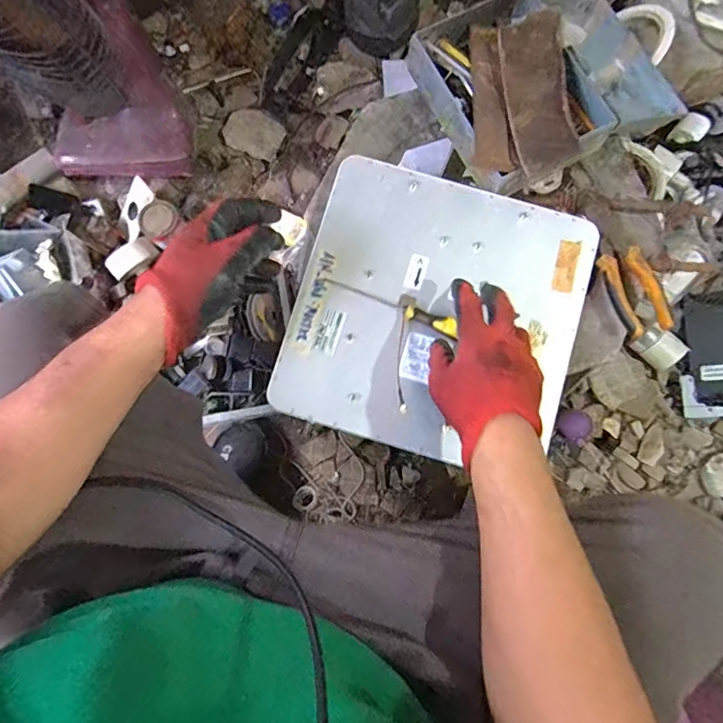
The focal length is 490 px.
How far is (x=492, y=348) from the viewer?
0.41 m

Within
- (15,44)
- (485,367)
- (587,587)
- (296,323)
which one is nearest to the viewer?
(587,587)

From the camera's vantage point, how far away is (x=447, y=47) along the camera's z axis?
569 mm

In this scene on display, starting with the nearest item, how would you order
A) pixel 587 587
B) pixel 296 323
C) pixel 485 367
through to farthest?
pixel 587 587
pixel 485 367
pixel 296 323

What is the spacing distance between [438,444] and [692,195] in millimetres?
750

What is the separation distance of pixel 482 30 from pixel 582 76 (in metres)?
0.14

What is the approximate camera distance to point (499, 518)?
0.36 m

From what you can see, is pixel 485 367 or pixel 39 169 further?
pixel 39 169

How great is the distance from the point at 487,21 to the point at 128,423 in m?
0.62

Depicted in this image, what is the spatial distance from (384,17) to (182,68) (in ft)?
1.49

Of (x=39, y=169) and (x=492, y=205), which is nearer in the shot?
(x=492, y=205)

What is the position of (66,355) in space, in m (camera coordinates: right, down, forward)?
(-0.211, -0.004, 0.343)

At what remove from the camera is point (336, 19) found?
3.446 ft

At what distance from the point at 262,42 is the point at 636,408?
106.8 centimetres

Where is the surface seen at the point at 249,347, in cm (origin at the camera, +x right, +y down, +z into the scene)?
(-19.0, -2.4, 82.3)

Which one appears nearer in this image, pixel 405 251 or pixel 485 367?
pixel 485 367

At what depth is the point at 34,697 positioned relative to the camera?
232 millimetres

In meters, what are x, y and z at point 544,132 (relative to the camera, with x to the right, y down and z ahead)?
(0.196, -0.247, 0.526)

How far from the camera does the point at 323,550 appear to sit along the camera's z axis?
1.311 feet

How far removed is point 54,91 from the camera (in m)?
0.97

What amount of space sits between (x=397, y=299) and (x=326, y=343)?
0.304ft

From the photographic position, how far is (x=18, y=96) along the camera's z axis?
3.117 ft

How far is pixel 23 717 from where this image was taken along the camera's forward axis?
0.730 feet
